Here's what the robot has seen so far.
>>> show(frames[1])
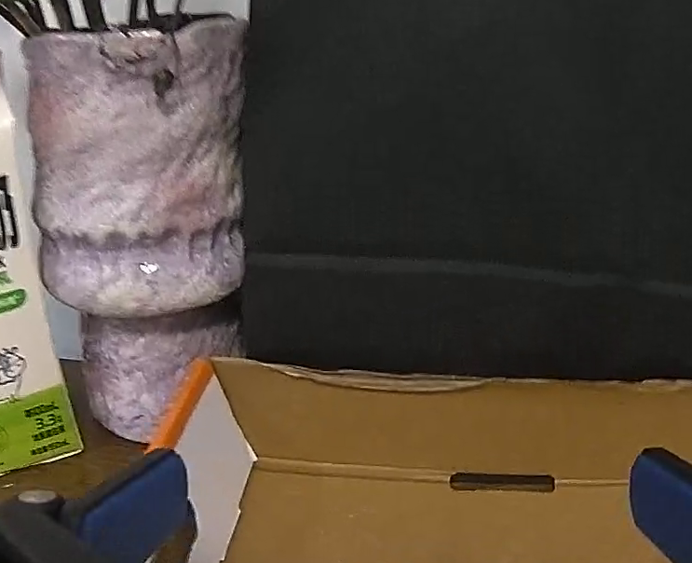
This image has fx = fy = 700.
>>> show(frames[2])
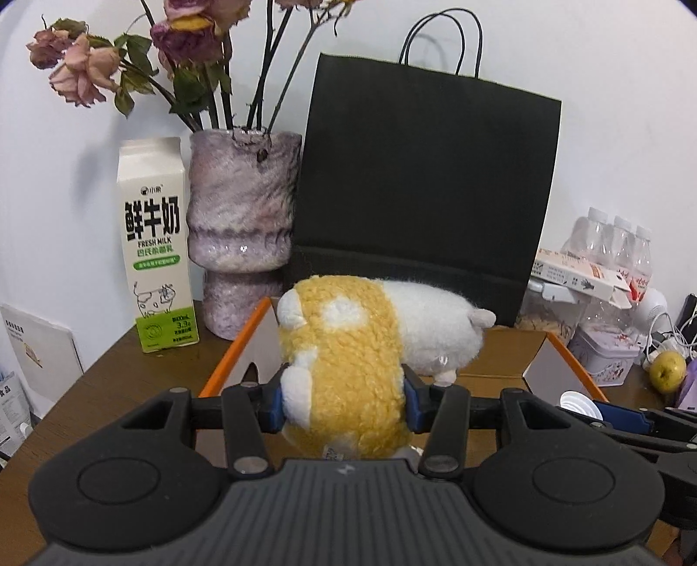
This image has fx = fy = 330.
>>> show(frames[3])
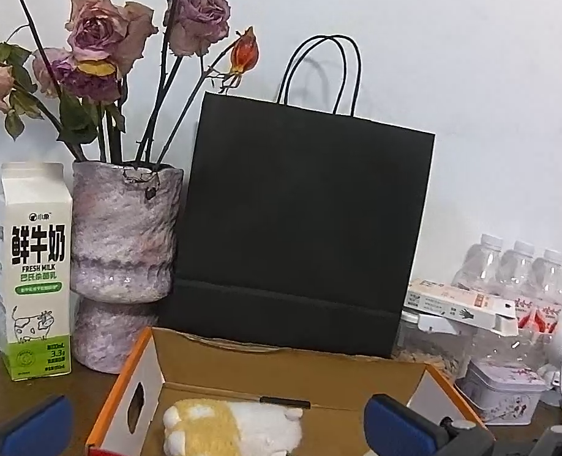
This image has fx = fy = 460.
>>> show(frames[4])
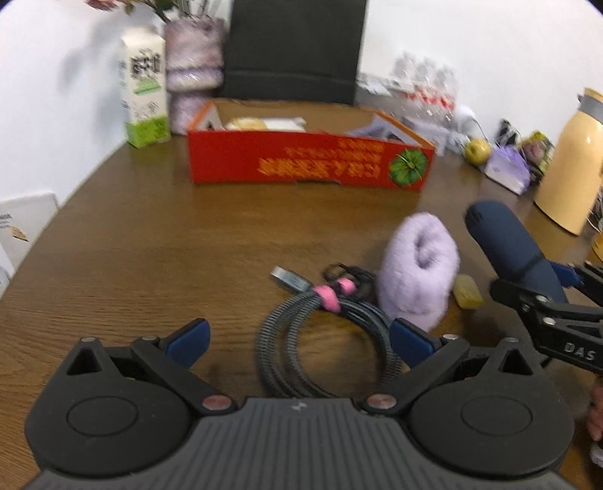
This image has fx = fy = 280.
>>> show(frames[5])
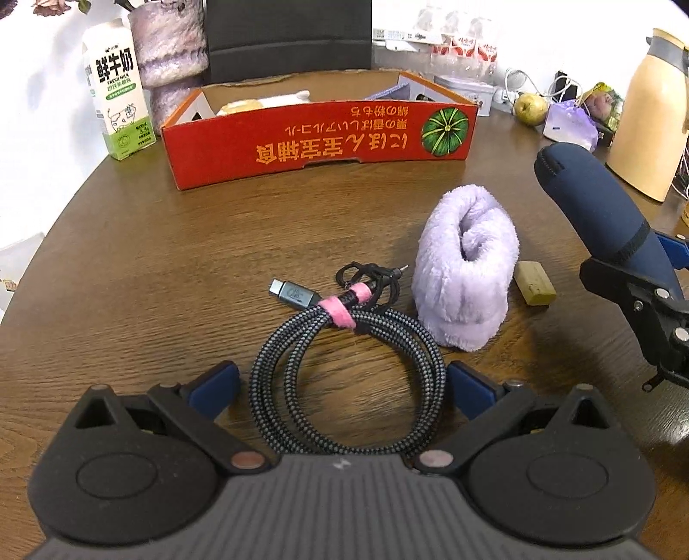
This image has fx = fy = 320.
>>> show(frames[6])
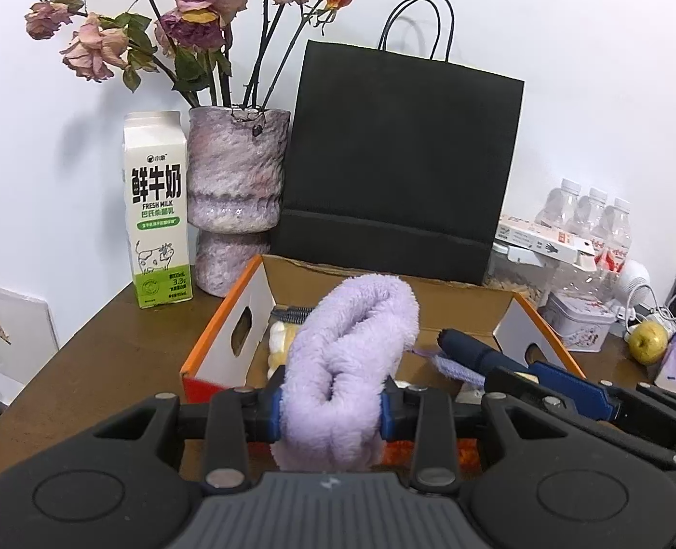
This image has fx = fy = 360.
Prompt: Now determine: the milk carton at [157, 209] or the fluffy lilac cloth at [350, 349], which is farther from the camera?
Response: The milk carton is farther.

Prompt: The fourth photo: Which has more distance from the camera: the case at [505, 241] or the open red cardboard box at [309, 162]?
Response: The open red cardboard box is the farther one.

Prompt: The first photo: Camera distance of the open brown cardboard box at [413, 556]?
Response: 13 inches, roughly.

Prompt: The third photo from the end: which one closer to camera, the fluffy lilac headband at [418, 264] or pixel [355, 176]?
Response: Looks like the fluffy lilac headband at [418, 264].

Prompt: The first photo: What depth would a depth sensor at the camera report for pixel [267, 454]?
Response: I'd estimate 15 inches.

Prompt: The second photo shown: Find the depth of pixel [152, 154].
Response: 10 inches from the camera.

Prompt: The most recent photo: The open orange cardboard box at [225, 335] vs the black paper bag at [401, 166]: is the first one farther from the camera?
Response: No

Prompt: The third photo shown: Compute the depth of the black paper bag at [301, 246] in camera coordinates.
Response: Roughly 19 inches.

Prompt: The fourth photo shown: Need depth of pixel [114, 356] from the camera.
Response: 3 inches.

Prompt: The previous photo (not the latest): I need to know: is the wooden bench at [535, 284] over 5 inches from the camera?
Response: Yes

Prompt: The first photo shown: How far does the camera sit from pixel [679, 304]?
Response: Its depth is about 13 inches.

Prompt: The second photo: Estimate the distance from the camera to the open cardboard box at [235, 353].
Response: The depth is 9 inches.

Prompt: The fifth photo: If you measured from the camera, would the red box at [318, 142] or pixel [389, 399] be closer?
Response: Looks like pixel [389, 399].

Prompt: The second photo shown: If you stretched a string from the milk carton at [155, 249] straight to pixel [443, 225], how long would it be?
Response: About 11 inches.

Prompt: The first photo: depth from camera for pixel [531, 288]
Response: That's 13 inches.

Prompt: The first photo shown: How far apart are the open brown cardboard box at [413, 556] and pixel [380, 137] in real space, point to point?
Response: Looks like 8 inches.

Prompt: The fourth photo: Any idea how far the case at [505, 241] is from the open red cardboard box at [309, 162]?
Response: Roughly 9 inches in a straight line.

